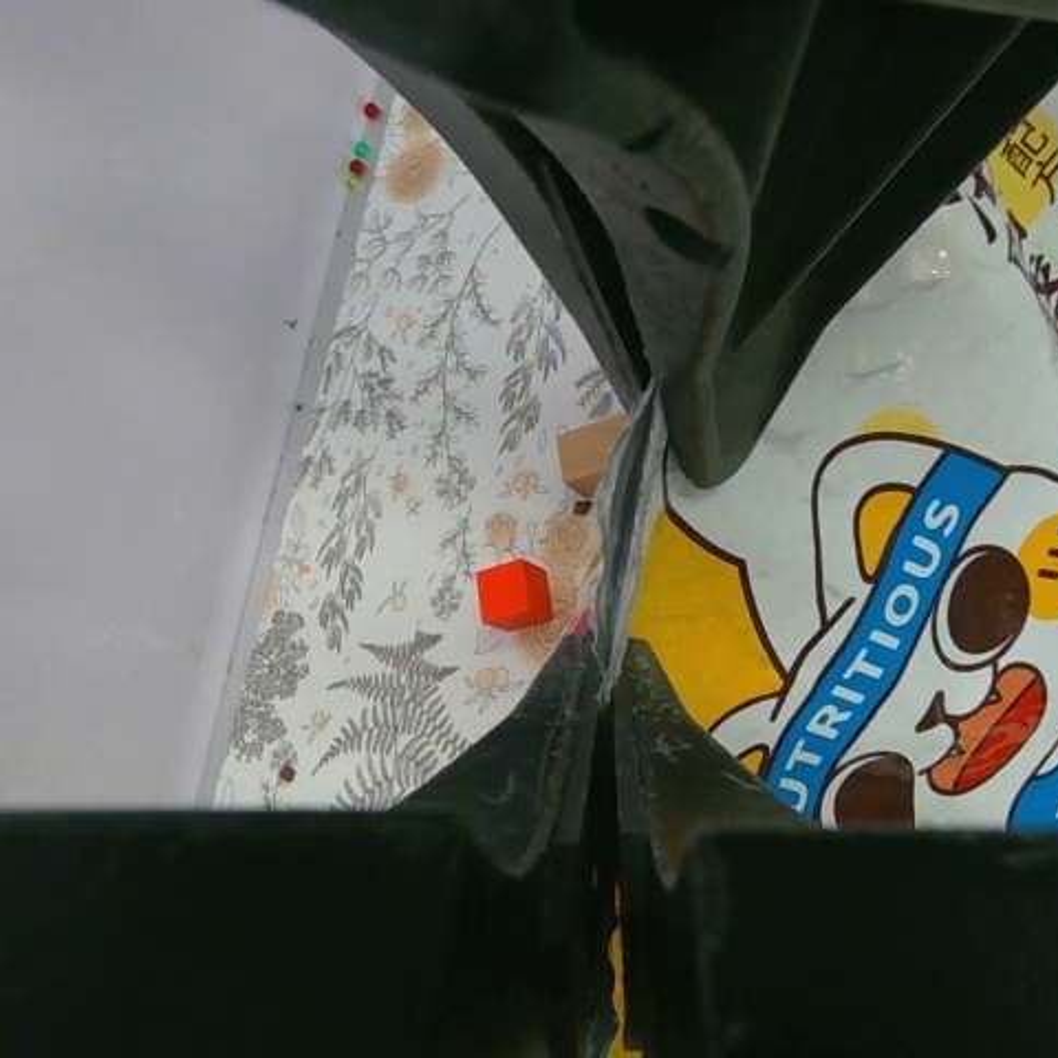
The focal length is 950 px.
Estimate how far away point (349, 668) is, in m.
0.485
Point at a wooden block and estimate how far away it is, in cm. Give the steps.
Position in the image: (585, 446)
Edges: (567, 486), (596, 422)
Apparent size = √((596 − 567)² + (486 − 422)²) = 70 px
Physical size ≈ 3.2 cm
Distance = focal length × physical size ÷ apparent size = 950 × 3.2 ÷ 70 = 43.4 cm
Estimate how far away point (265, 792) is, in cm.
48.8
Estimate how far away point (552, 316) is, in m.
0.487
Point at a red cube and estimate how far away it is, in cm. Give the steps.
Position in the image: (514, 583)
Edges: (478, 602), (548, 589)
Apparent size = √((548 − 478)² + (602 − 589)²) = 71 px
Physical size ≈ 3.2 cm
Distance = focal length × physical size ÷ apparent size = 950 × 3.2 ÷ 71 = 42.8 cm
